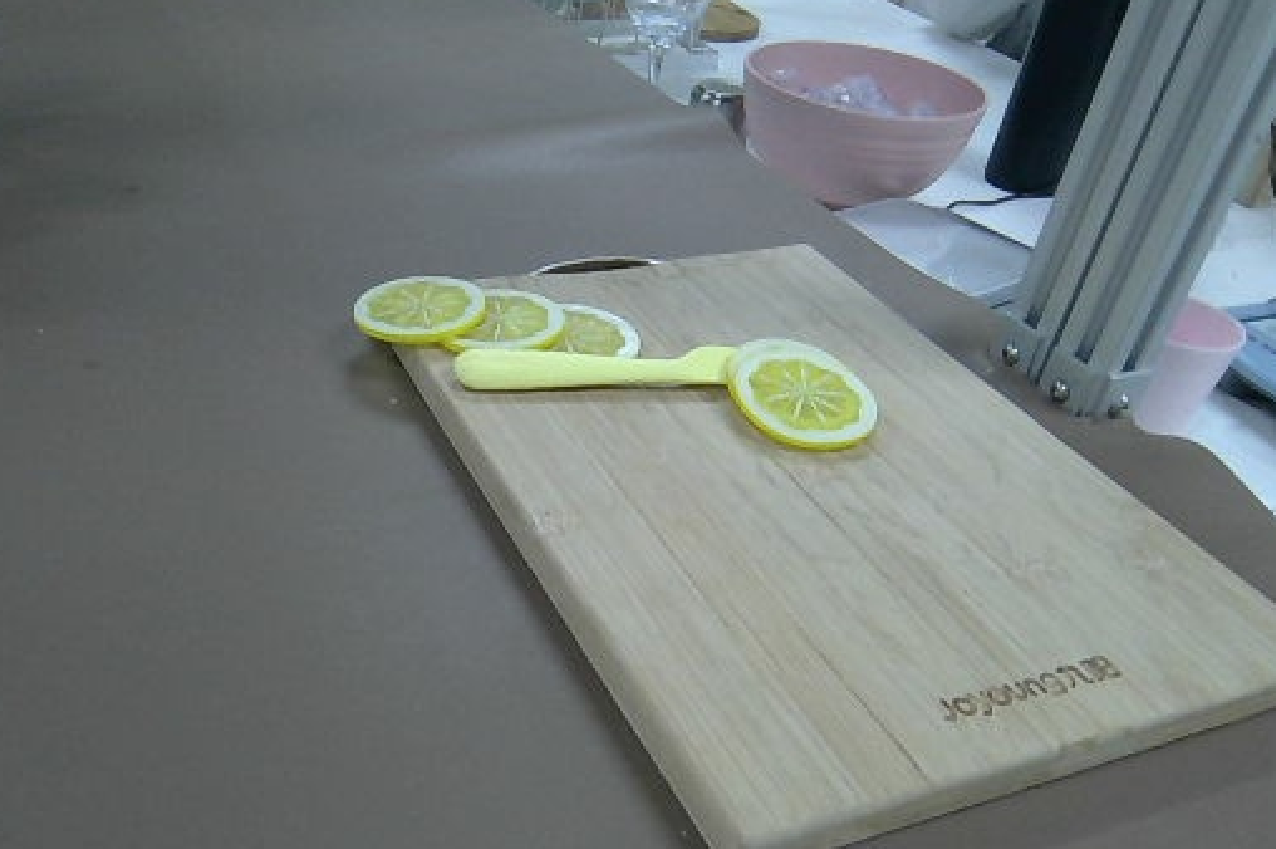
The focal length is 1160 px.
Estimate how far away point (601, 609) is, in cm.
37.8
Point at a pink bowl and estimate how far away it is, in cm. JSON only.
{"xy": [852, 156], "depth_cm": 89.7}
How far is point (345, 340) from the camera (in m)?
0.53
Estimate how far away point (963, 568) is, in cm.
41.0
